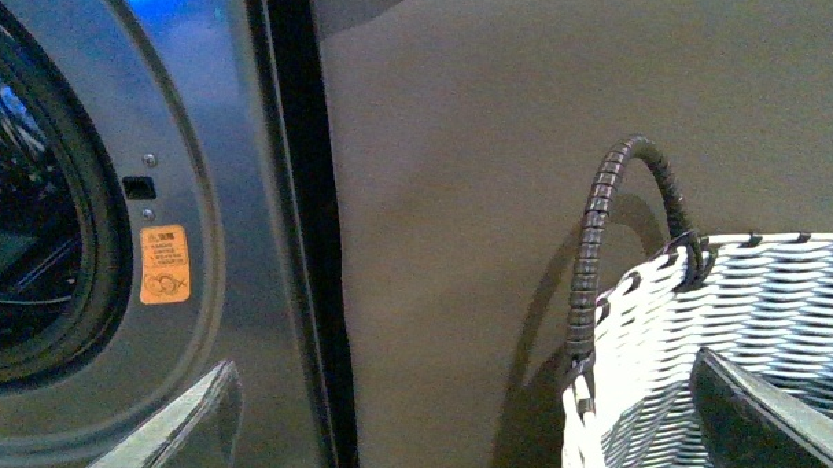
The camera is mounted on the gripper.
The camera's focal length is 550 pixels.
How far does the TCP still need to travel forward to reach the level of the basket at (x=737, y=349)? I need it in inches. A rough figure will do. 9 inches
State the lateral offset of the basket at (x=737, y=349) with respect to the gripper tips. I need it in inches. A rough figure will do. right: 9 inches
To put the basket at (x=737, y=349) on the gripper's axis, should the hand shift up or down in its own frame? down
